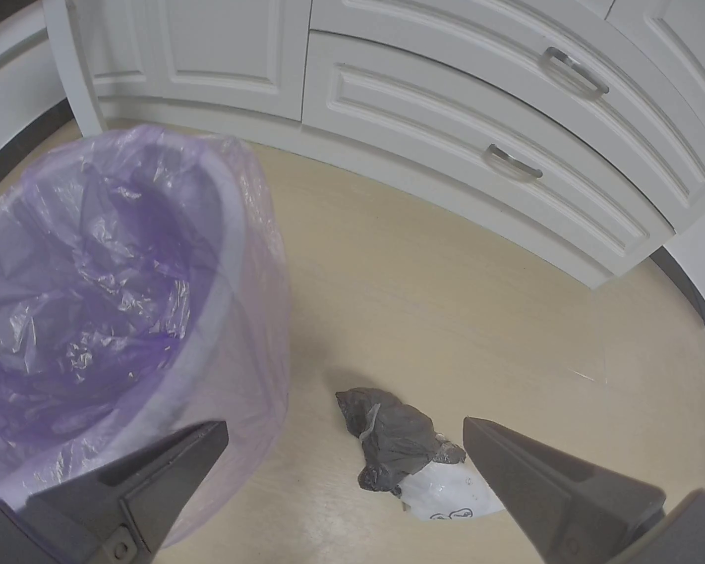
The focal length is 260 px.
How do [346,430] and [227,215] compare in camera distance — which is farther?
[346,430]

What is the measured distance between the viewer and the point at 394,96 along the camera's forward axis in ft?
1.241

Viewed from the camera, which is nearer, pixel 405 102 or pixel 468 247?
pixel 405 102

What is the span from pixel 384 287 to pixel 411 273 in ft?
0.193

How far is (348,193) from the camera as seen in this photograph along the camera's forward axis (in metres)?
0.498

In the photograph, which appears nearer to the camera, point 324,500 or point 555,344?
point 324,500

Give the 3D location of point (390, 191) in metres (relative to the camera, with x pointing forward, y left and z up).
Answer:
(0.525, -0.081, 0.190)

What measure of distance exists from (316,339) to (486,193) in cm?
41.4

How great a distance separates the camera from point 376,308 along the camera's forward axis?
377mm

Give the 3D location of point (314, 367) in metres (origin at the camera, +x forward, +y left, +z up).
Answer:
(0.316, 0.049, -0.110)

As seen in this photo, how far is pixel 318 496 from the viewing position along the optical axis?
0.761 ft

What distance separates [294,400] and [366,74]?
0.501 m

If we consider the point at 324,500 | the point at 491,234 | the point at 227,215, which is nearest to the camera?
the point at 227,215

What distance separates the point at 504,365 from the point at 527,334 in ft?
0.293

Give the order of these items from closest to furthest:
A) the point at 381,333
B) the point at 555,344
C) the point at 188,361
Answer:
the point at 188,361, the point at 381,333, the point at 555,344

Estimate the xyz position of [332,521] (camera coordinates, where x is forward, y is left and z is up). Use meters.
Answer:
(0.218, 0.020, -0.268)

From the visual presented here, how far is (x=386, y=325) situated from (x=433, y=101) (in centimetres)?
36.6

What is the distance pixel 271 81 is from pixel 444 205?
16.74 inches

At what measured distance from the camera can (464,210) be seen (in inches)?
20.18

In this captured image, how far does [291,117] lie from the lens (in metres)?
0.461

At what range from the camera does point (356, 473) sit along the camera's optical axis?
10.00 inches

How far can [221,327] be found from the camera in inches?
3.31

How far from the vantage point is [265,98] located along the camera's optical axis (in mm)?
438
